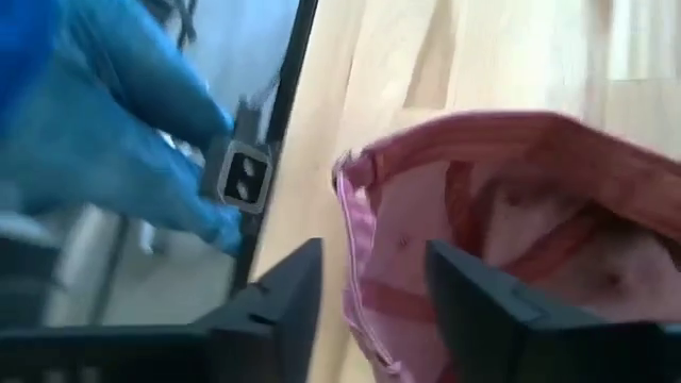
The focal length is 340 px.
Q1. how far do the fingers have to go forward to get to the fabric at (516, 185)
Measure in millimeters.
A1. About 88 mm.

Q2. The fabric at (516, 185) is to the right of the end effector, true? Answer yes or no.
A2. Yes.

